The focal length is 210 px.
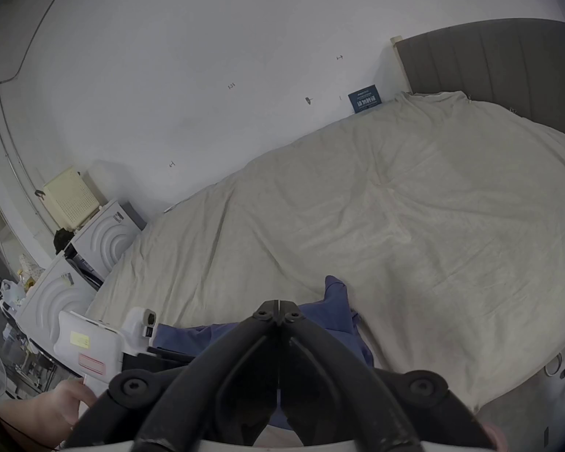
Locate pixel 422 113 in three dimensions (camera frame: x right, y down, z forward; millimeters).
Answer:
(499, -385, 555)

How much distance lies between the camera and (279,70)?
0.911 metres

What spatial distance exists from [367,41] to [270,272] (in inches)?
48.93

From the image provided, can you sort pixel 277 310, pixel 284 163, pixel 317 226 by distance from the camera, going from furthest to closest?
pixel 284 163 > pixel 317 226 > pixel 277 310

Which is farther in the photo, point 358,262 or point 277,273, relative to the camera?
point 277,273

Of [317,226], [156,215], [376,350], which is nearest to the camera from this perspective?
[376,350]

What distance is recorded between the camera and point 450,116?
1.437 feet

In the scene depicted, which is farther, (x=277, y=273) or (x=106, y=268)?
(x=106, y=268)

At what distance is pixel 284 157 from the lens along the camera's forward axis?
91.7 centimetres

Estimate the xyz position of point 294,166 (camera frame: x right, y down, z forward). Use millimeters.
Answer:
(45, -226, 766)

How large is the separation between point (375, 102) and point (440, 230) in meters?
1.033

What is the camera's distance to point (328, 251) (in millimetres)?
375

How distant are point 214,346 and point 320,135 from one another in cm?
101.8

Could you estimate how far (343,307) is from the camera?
24.4 centimetres

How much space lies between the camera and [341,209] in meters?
0.438

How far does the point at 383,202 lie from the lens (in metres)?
0.379

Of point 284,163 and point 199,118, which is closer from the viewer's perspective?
point 284,163

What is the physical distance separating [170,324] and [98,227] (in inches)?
49.18

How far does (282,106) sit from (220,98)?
1.194 feet

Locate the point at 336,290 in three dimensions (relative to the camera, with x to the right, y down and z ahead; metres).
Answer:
(0.079, 0.094, 0.286)

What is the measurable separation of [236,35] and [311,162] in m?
0.871

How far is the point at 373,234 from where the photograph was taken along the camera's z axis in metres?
0.344

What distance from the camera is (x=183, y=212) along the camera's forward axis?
1.054 meters
